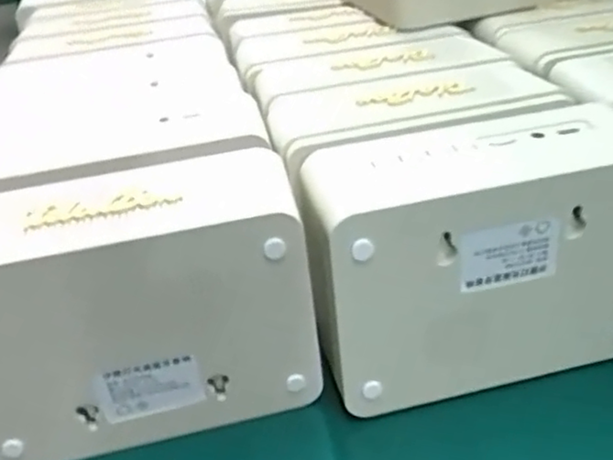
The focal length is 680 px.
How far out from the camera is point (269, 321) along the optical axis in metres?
0.27

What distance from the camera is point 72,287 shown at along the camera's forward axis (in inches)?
9.67

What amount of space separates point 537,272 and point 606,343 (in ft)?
0.19

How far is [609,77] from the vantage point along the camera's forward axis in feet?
1.01

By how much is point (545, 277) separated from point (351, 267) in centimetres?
8.2

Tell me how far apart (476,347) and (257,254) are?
0.10 m

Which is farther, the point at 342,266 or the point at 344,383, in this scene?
the point at 344,383

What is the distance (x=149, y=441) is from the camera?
0.961 ft

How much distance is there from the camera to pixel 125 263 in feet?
0.80

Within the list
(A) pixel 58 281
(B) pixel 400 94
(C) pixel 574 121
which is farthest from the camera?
(B) pixel 400 94

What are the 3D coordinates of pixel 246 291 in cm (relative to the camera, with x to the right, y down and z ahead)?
(-2.3, 2.4, 26.2)

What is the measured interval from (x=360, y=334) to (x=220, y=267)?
60 mm

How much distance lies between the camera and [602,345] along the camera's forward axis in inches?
11.48

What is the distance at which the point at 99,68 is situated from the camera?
0.41 metres

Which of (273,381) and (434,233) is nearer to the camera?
(434,233)

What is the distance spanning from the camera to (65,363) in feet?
0.87

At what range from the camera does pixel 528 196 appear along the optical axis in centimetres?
24.5

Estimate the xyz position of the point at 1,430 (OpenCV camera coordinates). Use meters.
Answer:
(-0.119, 0.078, 0.274)

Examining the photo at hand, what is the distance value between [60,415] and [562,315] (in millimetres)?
207

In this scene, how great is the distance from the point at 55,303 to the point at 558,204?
0.19 metres

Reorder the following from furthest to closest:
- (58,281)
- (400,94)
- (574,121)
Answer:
(400,94)
(574,121)
(58,281)

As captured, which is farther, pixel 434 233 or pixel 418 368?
pixel 418 368

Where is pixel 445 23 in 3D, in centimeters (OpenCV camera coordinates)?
(8.4, -12.5, 40.9)
